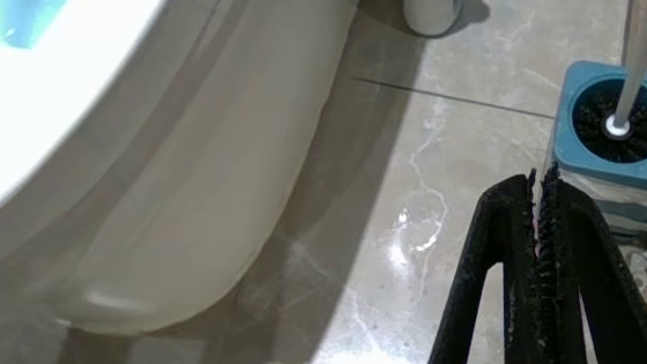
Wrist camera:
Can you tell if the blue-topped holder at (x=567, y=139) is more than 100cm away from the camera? no
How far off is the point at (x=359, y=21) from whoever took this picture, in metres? 0.848m
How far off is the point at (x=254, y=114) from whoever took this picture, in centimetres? 68.3cm
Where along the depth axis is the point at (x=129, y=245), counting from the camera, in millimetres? 572mm
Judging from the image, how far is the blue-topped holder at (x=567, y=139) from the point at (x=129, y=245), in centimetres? 34.0cm
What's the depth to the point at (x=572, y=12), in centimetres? 83.0cm
